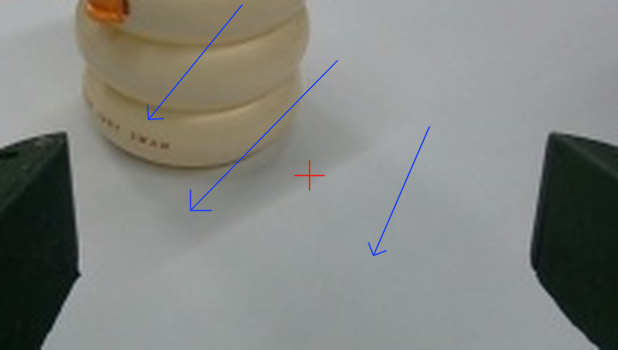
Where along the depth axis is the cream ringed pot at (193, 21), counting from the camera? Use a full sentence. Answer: In camera coordinates, the cream ringed pot at (193, 21) has a depth of 220mm.
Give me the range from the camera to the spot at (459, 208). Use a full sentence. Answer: The spot at (459, 208) is at a depth of 284mm.
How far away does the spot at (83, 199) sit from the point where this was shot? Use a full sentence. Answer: The depth of the spot at (83, 199) is 257mm.
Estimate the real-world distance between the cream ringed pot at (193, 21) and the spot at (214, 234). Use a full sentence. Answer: The segment joining the cream ringed pot at (193, 21) and the spot at (214, 234) has a length of 86mm.
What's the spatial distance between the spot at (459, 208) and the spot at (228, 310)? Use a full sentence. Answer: The direct distance between the spot at (459, 208) and the spot at (228, 310) works out to 114mm.
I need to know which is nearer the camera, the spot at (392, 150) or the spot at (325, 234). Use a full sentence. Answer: Of the spot at (392, 150) and the spot at (325, 234), the camera is closer to the spot at (325, 234).
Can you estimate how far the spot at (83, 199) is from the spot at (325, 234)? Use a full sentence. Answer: Measured point to point, the spot at (325, 234) and the spot at (83, 199) are 101mm apart.
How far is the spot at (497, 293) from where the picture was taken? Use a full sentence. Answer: In this image, the depth of the spot at (497, 293) is roughly 254mm.
